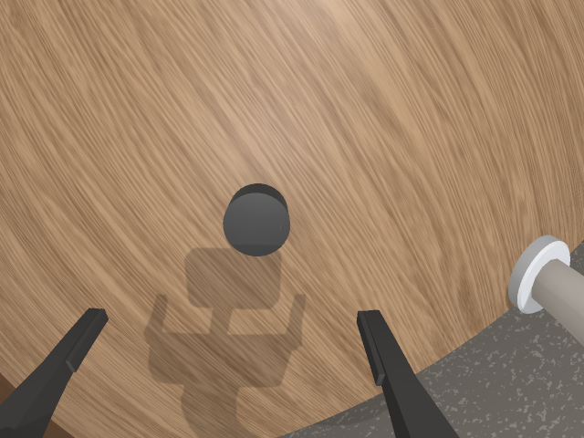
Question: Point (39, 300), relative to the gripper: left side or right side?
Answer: left

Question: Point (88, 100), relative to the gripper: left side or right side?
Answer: left

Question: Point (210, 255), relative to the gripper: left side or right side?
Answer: left

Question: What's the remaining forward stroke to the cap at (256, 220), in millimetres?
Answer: approximately 89 millimetres

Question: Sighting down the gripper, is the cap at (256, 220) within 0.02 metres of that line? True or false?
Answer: true

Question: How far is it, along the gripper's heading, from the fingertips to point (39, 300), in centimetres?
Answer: approximately 10.5 centimetres

